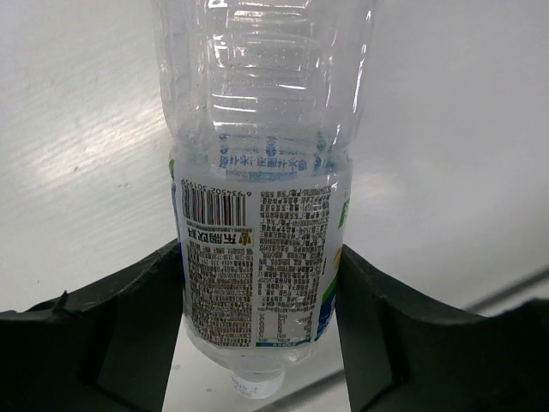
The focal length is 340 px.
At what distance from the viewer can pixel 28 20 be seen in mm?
195

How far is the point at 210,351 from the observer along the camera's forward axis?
12.8 cm

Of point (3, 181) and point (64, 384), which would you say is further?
point (3, 181)

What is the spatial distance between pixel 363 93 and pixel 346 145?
0.128ft

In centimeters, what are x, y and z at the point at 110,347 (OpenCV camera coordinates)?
(-3.8, 3.2, 7.7)

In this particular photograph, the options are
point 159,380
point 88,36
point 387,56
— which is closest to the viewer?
point 159,380

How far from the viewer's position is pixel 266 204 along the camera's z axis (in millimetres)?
104

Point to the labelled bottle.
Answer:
(265, 103)

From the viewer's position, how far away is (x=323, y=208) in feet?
0.356

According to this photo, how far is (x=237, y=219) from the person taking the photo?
10.6cm

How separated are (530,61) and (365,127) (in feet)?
0.470

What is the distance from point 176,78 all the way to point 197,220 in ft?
0.481

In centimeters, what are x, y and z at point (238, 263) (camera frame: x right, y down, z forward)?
(-1.2, 1.8, 11.3)

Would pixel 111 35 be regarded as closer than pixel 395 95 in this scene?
Yes

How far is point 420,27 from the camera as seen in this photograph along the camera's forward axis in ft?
0.781

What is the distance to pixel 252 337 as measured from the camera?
125 millimetres

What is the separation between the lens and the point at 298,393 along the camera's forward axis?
0.319 metres

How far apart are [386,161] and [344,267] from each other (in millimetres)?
167
